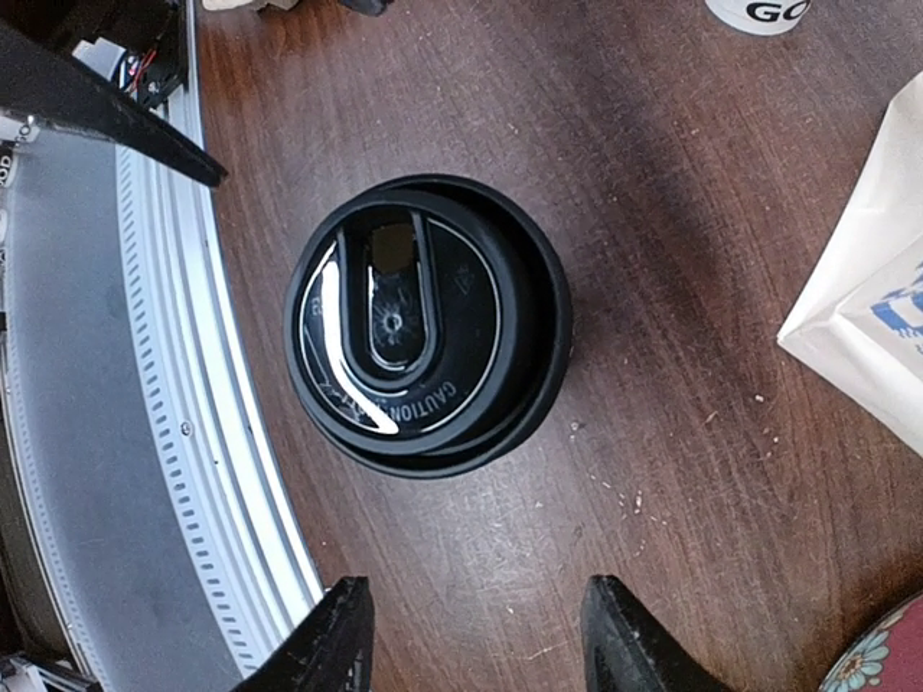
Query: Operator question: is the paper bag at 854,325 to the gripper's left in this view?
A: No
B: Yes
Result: A: No
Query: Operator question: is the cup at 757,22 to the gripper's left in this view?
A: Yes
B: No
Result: B: No
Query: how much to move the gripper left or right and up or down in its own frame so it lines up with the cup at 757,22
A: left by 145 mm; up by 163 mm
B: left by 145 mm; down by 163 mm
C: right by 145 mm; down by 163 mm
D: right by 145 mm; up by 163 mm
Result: D: right by 145 mm; up by 163 mm
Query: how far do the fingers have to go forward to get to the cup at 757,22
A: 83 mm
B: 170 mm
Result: B: 170 mm
